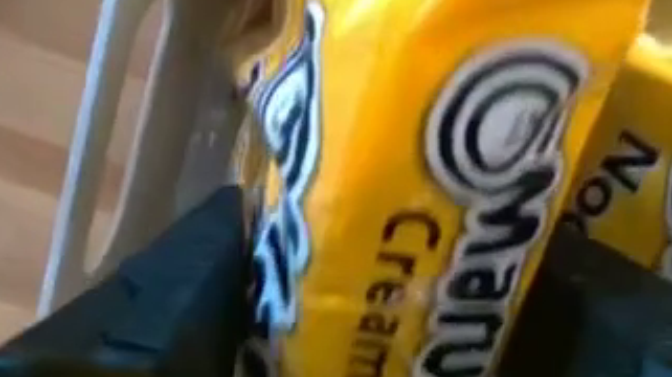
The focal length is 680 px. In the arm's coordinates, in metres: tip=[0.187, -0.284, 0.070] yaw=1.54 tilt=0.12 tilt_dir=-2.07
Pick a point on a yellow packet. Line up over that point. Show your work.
Yellow packet: pixel (455, 246)
Where the gripper would land: (365, 214)
Offset right in the image ≈ 0.010 m
Offset up in the image ≈ 0.016 m (measured in the arm's xy plane; from this camera angle, the point appears below the landing spot)
Image right, in the arm's axes = (cos(yaw), sin(yaw)) = (cos(1.54), sin(1.54)) = (0.031, 1.000)
Image up, in the arm's axes = (-sin(yaw), cos(yaw)) = (-1.000, 0.031)
Move = offset right · image right + offset up · image up = 0.010 · (0.031, 1.000) + 0.016 · (-1.000, 0.031) = (-0.016, 0.010) m
Goal = tip + move = (0.187, -0.284) + (-0.016, 0.010) = (0.171, -0.274) m
Length of the move = √((-0.016)² + 0.010²) = 0.019 m
Lined up already (within 0.02 m)? 0.019 < 0.02, so yes
